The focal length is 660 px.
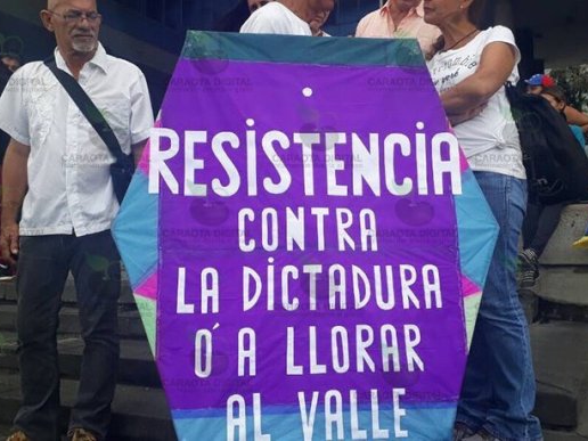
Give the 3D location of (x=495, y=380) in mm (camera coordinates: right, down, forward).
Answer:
(732, 581, 2394)

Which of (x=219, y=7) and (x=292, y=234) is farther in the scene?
(x=219, y=7)

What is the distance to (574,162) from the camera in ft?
8.80

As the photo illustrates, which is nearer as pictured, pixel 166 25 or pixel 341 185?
pixel 341 185

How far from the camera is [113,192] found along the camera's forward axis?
2847 mm

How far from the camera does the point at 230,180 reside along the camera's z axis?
7.39ft

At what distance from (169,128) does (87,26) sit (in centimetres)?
90

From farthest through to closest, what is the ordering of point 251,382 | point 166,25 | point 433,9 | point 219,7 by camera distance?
1. point 166,25
2. point 219,7
3. point 433,9
4. point 251,382

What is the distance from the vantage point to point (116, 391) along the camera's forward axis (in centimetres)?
345

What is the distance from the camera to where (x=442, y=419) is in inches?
83.4

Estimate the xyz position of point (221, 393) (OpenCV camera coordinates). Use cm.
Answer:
(-22, 53, 205)

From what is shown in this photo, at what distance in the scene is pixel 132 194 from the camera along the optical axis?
216 centimetres

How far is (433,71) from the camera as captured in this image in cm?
262

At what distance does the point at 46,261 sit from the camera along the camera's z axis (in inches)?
108

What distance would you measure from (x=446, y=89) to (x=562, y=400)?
1.44 m

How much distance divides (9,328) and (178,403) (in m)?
3.04

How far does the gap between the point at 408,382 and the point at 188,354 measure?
0.71m

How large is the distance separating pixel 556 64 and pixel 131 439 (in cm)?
1307

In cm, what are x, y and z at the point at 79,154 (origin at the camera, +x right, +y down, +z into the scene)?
(-89, -27, 278)

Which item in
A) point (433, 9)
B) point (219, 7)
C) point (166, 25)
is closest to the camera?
point (433, 9)

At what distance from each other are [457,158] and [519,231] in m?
0.41

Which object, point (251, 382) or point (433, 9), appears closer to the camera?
point (251, 382)

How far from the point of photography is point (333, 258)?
2232 millimetres
